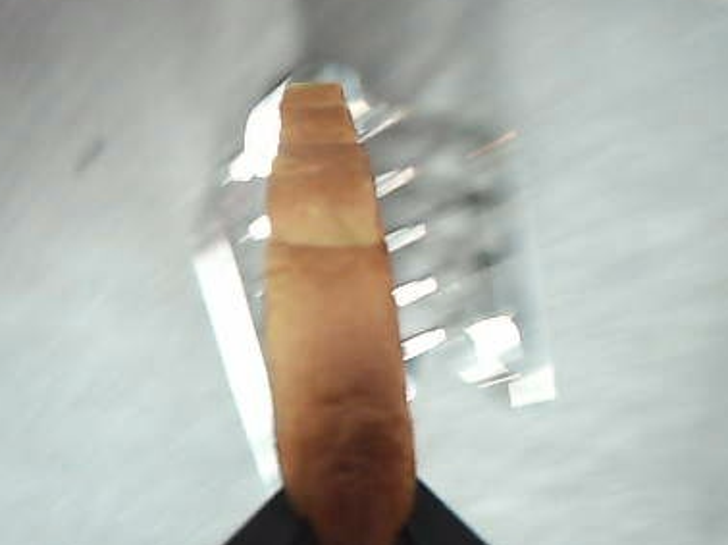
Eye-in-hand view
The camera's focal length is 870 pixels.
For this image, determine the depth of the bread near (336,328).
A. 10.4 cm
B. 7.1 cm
A.

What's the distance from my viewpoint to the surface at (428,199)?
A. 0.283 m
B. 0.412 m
A.

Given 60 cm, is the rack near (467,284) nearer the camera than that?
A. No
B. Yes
B.

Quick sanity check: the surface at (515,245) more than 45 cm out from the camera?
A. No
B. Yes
A.

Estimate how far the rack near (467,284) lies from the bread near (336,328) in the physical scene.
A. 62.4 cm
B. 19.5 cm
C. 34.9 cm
B.

